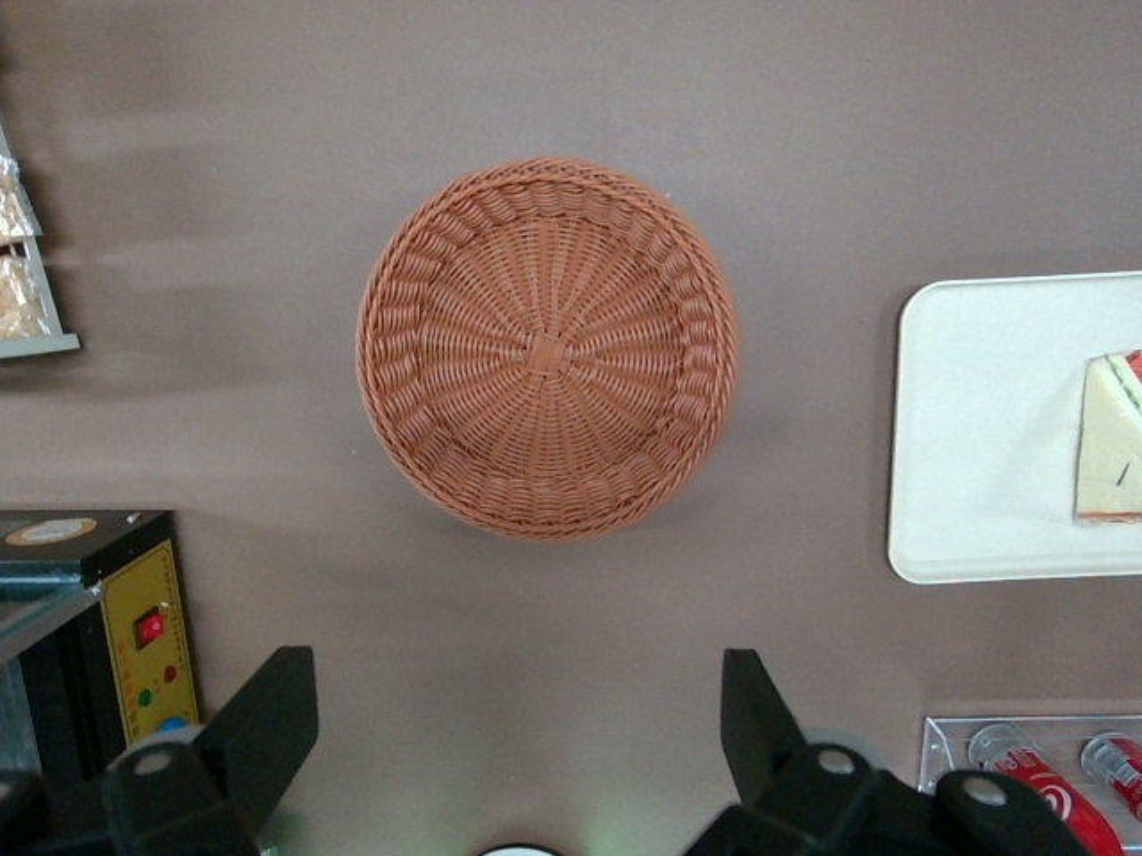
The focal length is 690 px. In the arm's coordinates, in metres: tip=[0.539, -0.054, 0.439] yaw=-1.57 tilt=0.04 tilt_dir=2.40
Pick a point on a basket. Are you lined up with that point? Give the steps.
Basket: pixel (545, 348)
Spot straight below the gripper: (573, 400)
Gap right in the picture ~ -0.023 m
Gap up in the picture ~ 0.043 m
Picture right, in the arm's axes = (cos(yaw), sin(yaw)) = (cos(-1.57), sin(-1.57)) = (0.001, -1.000)
Picture up, in the arm's axes = (-sin(yaw), cos(yaw)) = (1.000, 0.001)
Move = gap right * picture right + gap up * picture up = -0.023 * (0.001, -1.000) + 0.043 * (1.000, 0.001) = (0.043, 0.023) m
New position = tip + move = (0.539, -0.054) + (0.043, 0.023) = (0.582, -0.031) m
Distance to move = sqrt(0.043**2 + 0.023**2) = 0.049 m
Lined up (within 0.02 m)? 0.049 >= 0.02, so no
